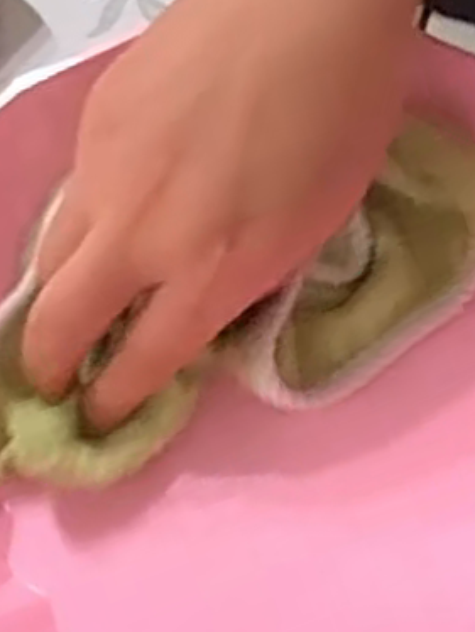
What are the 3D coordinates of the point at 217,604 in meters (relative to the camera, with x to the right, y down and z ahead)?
(-0.006, 0.087, 0.323)

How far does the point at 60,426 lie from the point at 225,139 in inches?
4.26

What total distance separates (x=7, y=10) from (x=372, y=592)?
10.77 inches

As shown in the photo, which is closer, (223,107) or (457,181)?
(223,107)

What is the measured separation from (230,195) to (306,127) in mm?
27

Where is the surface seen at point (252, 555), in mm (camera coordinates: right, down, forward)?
(5, 74, 330)

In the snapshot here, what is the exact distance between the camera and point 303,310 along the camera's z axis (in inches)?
14.02

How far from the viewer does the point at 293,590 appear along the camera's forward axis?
0.323m

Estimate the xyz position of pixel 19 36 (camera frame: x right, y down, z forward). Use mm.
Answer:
(-84, -108, 446)

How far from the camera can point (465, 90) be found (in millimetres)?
338

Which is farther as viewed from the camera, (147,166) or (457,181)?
(457,181)

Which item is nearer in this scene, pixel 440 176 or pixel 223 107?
pixel 223 107

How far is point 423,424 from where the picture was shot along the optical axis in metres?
0.342

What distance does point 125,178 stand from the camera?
301 millimetres

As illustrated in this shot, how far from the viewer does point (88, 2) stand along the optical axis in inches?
17.65

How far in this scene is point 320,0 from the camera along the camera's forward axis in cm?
28.6

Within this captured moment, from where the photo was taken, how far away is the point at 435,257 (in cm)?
35.2

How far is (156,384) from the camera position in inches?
12.88

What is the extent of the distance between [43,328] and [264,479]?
82mm
